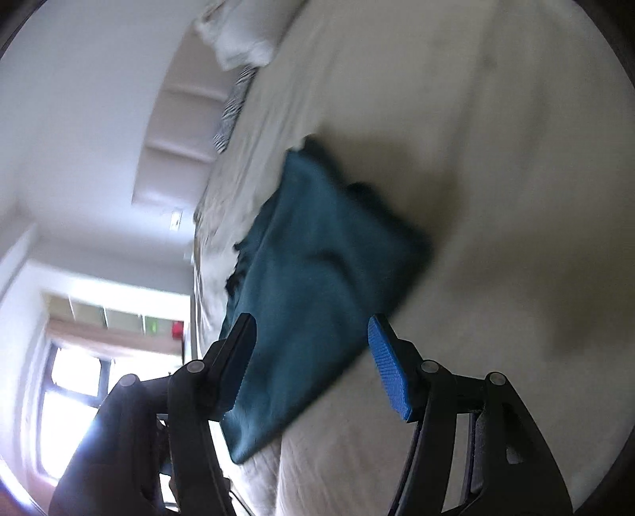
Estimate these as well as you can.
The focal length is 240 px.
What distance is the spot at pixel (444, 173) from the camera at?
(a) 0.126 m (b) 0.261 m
(a) 0.126 m
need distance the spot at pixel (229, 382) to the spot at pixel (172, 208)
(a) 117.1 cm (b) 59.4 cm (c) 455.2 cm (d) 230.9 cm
(d) 230.9 cm
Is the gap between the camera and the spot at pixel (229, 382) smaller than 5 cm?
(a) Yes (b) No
(b) No
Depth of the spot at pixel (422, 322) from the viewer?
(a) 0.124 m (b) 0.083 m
(a) 0.124 m
